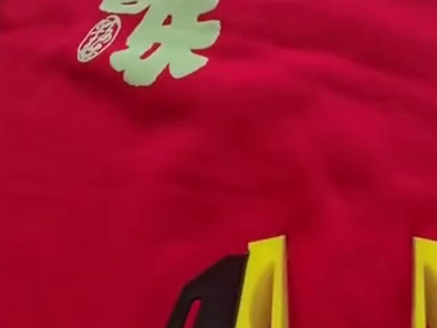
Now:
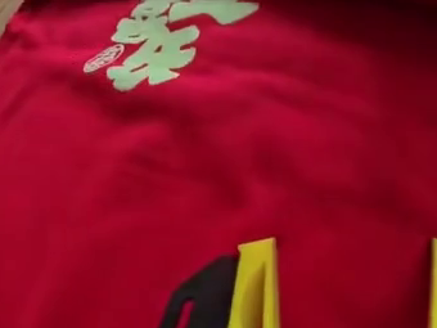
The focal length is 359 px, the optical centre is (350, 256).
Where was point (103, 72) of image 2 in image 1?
[104, 58]
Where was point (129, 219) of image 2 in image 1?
[191, 252]
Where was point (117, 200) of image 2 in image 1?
[170, 229]
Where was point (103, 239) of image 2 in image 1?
[166, 276]
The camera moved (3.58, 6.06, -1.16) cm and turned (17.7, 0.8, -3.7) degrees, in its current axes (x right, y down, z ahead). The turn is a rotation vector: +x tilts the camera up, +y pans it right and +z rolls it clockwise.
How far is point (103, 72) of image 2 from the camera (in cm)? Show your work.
In image 1: (104, 58)
Lens distortion: too large to triangulate
Depth by eye ≈ 20.2 cm
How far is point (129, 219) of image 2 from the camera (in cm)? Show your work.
In image 1: (191, 252)
Lens distortion: too large to triangulate
Depth by eye ≈ 16.4 cm
